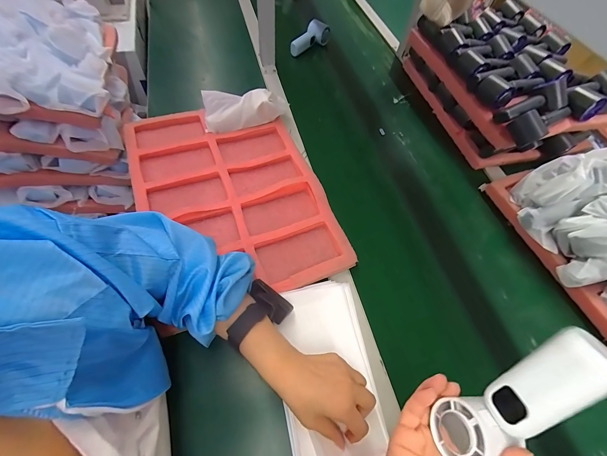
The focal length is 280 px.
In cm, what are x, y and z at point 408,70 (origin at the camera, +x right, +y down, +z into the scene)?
(32.6, -48.9, 86.3)

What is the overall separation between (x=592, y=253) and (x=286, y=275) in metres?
0.535

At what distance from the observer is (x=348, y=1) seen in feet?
4.597

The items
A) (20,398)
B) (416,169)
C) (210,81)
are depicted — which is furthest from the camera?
(210,81)

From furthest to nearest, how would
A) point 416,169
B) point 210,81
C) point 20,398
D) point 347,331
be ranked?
1. point 210,81
2. point 416,169
3. point 347,331
4. point 20,398

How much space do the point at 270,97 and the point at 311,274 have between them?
0.414 m

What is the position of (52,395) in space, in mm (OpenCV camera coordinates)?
(-161, 107, 178)

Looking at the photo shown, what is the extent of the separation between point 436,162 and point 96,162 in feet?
2.573

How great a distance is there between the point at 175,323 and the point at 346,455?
0.903 feet

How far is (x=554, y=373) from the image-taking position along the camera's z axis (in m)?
0.200

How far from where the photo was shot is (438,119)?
0.763 metres

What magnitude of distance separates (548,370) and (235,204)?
0.468 metres

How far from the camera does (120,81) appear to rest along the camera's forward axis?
622 mm

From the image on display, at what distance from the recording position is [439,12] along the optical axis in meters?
0.195

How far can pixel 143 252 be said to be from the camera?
297 mm

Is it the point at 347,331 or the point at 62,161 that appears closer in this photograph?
the point at 347,331

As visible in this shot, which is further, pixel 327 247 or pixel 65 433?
pixel 327 247

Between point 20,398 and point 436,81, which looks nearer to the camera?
point 20,398

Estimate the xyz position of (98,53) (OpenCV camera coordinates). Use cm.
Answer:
(-40.4, -34.4, 54.7)

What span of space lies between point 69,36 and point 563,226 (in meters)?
0.962

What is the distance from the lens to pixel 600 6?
0.711 metres

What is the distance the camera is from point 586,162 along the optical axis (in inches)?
20.80

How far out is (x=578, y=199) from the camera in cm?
52.4
